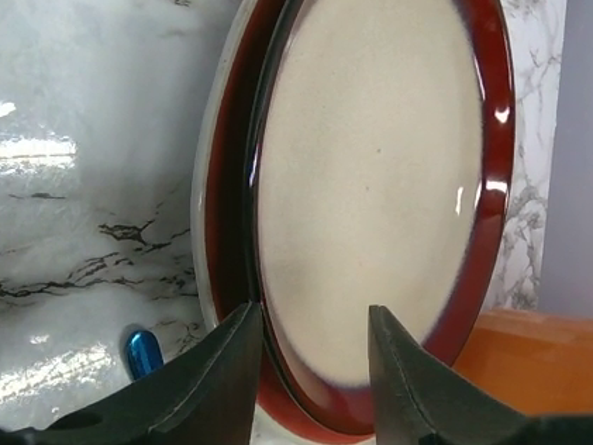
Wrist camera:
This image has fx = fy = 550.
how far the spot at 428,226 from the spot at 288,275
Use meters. Approximately 0.10 meters.
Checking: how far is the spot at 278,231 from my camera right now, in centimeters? Maybe 18 centimeters.
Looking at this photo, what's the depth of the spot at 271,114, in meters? Maybe 0.17 meters.
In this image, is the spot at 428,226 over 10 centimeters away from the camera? yes
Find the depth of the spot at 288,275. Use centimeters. Its depth is about 18 centimeters.
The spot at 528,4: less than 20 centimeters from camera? no
